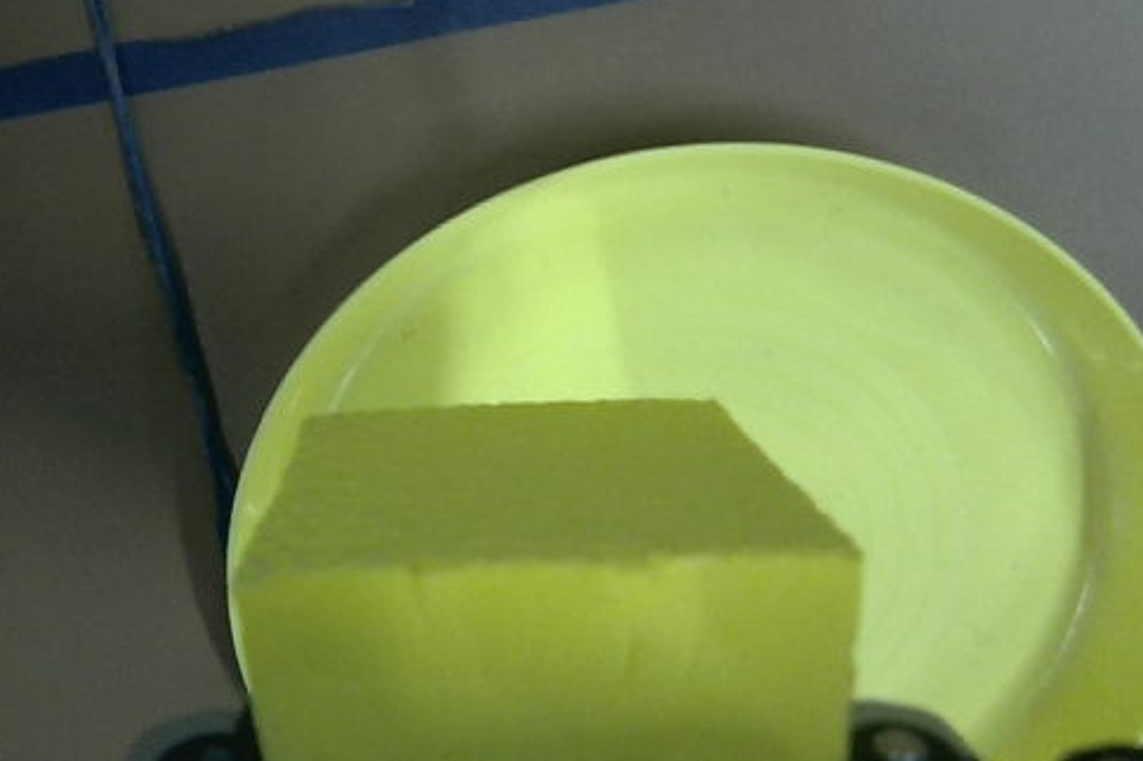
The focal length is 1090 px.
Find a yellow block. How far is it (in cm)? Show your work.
Location: (552, 590)
Edges: (239, 607), (859, 607)
Apparent span = 859 - 239 = 620 px
True span ≈ 6.2 cm
Distance = focal length * true span / apparent span = 1090 * 6.2 / 620 = 10.9 cm
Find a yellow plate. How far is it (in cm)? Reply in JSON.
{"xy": [908, 394], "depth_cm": 23.5}
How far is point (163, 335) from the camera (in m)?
0.239
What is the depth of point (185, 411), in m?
0.244
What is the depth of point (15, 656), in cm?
26.7
